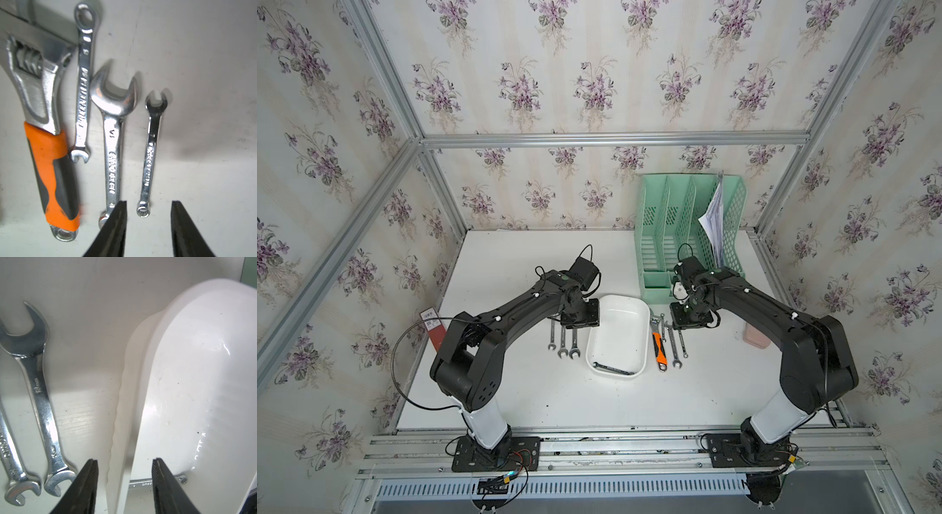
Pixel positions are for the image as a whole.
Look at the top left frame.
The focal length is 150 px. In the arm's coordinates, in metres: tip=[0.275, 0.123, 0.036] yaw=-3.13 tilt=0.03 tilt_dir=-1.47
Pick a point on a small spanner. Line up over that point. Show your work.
Small spanner: pixel (151, 152)
Where the gripper would land: (145, 175)
Error right in the picture ≈ 0.004 m
Error up in the picture ≈ 0.022 m
Picture right, in the arm's axes = (cos(yaw), sin(yaw)) = (cos(-3.13), sin(-3.13)) = (-1.000, -0.012)
Picture up, in the arm's axes = (-sin(yaw), cos(yaw)) = (0.012, -1.000)
Move = error right × picture right + error up × picture up = 0.004 × (-1.000, -0.012) + 0.022 × (0.012, -1.000) = (-0.004, -0.022) m
Target = tip + move = (0.275, 0.123) + (-0.004, -0.022) = (0.271, 0.101) m
Distance to move = √((-0.004)² + (-0.022)²) = 0.022 m
Lined up already (within 0.02 m)? 0.022 ≥ 0.02, so no
